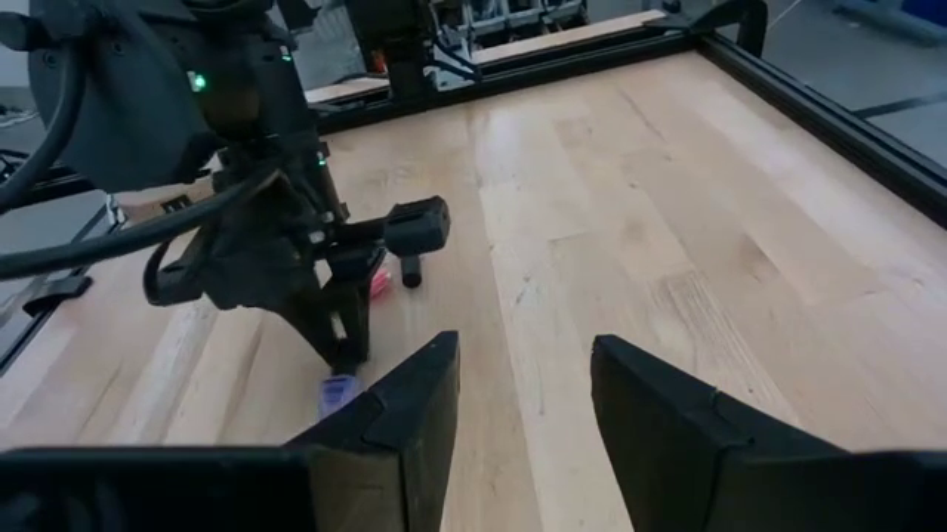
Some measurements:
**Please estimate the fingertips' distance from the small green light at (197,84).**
0.174 m

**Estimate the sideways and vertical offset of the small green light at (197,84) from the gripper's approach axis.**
left: 0.123 m, then up: 0.058 m

